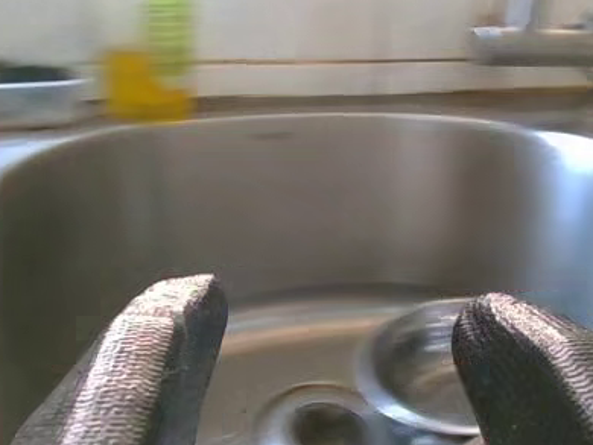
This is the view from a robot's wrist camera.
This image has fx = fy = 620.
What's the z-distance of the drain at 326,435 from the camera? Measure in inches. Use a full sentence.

Looking through the camera, the drain at 326,435 is about 18.2 in away.

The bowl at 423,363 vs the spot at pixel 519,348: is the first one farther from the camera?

Yes

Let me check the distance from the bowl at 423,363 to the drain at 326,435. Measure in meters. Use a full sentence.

The segment joining the bowl at 423,363 and the drain at 326,435 has a length of 0.096 m.

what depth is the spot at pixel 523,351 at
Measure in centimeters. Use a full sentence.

The distance between the lens and the spot at pixel 523,351 is 8.1 cm.

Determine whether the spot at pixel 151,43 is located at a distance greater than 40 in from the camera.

No

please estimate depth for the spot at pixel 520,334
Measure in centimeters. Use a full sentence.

Seen from the camera, the spot at pixel 520,334 lies at a depth of 8.3 cm.

